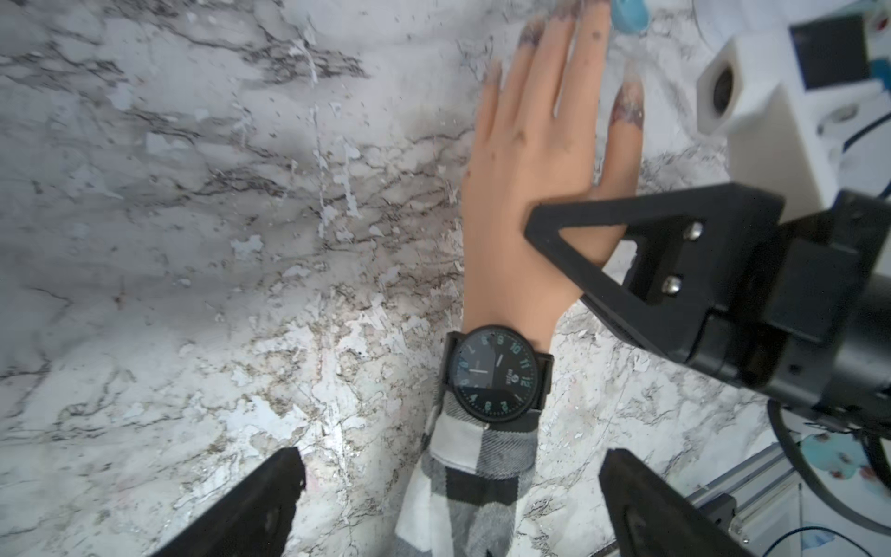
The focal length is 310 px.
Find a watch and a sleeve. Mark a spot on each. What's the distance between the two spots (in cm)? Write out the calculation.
Watch: pixel (496, 374), depth: about 14.3 cm
Sleeve: pixel (474, 469), depth: about 14.4 cm
Offset in the image plane: about 4.2 cm
Depth offset = 14.4 - 14.3 = 0.1 cm
Straight-line distance = sqrt(offset in the image plane^2 + depth offset^2) = sqrt(4.2^2 + 0.1^2) = 4.2 cm
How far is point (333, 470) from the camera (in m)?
0.196
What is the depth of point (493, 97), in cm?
17.6
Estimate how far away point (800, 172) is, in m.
0.109
